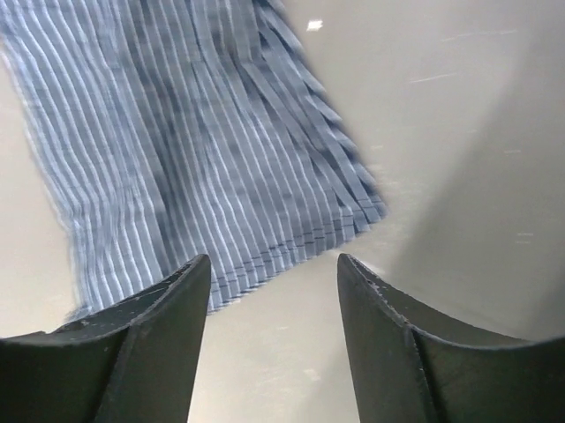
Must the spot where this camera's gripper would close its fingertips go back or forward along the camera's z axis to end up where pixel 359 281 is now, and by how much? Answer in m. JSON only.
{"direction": "back", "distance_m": 0.038}

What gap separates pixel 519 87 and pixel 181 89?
0.20 meters

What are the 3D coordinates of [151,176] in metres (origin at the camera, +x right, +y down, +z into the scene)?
(-0.083, -0.024, 0.220)

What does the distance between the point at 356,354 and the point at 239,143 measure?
5.62 inches

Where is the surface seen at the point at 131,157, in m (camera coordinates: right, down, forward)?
(-0.096, -0.036, 0.219)

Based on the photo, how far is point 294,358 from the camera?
24.5cm

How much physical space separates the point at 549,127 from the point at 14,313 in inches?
14.91

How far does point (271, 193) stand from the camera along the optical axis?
218mm

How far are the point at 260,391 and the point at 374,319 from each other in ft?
0.64

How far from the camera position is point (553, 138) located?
202mm

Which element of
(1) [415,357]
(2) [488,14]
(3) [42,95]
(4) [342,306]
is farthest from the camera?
(3) [42,95]

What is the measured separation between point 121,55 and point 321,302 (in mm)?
200

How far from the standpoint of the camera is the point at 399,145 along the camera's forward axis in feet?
0.68

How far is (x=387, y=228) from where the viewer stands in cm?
22.0

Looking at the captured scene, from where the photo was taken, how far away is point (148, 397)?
78 millimetres

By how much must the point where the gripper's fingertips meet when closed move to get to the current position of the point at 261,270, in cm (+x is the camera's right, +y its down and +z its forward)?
(-1.0, 1.7, 8.2)

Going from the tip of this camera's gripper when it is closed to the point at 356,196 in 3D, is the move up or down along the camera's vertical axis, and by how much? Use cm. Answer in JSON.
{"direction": "up", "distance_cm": 3.2}

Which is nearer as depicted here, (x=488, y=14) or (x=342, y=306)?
(x=342, y=306)

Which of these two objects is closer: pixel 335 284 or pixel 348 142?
pixel 348 142

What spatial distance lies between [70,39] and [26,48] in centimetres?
2.9

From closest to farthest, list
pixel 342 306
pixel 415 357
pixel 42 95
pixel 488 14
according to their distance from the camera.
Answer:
pixel 415 357 → pixel 342 306 → pixel 488 14 → pixel 42 95

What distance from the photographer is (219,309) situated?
0.24 meters

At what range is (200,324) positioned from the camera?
128 mm

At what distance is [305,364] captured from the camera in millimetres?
245

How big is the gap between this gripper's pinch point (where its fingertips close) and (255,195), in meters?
0.08

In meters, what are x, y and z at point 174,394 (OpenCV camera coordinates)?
(-0.031, 0.051, 0.098)

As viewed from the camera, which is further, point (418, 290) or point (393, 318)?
point (418, 290)
